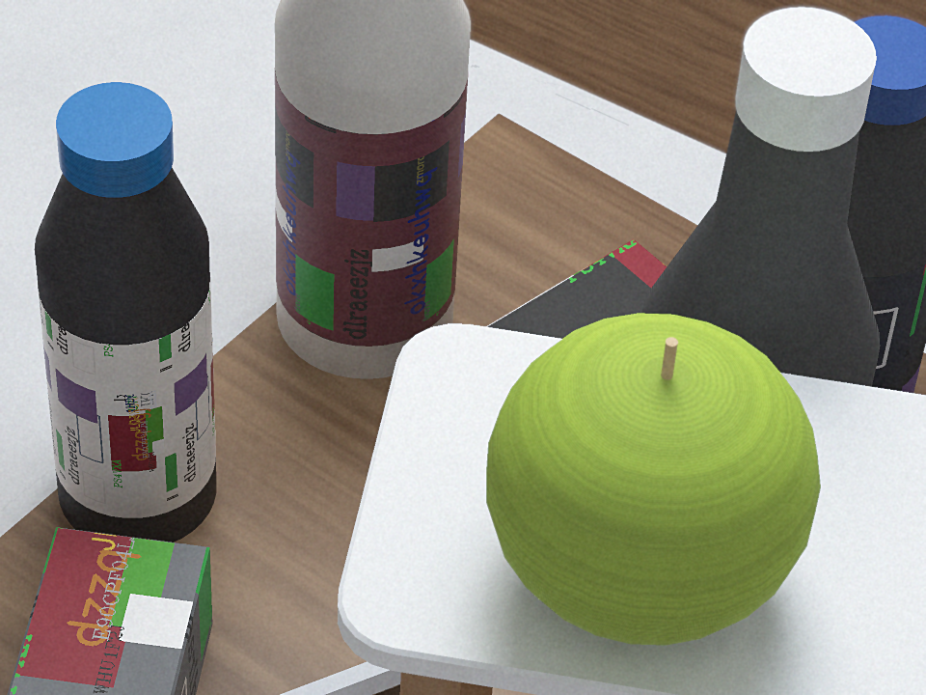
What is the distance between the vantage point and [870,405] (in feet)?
2.177

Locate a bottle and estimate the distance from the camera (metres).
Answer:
(126,322), 0.757 metres

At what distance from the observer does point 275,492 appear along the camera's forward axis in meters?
0.845

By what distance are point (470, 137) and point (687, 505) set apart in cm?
40.0

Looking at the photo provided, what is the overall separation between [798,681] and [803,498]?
4.7 centimetres

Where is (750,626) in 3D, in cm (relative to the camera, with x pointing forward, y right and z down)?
(61.8, 6.3, 6.1)

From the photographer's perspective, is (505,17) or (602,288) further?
(505,17)

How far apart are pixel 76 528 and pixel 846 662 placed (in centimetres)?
29.4

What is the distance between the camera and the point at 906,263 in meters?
0.792

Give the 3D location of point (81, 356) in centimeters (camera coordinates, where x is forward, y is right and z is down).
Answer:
(77.0, -10.4, 0.2)

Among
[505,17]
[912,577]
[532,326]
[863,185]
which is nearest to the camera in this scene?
[912,577]

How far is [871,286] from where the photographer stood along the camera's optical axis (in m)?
0.796

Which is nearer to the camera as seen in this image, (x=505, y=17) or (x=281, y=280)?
(x=281, y=280)

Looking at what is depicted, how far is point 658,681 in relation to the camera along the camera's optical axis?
60.7 cm

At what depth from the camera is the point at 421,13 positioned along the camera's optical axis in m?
0.785

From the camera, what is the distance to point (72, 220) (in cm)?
74.4

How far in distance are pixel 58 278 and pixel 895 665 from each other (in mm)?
261

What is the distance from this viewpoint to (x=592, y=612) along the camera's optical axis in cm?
58.4
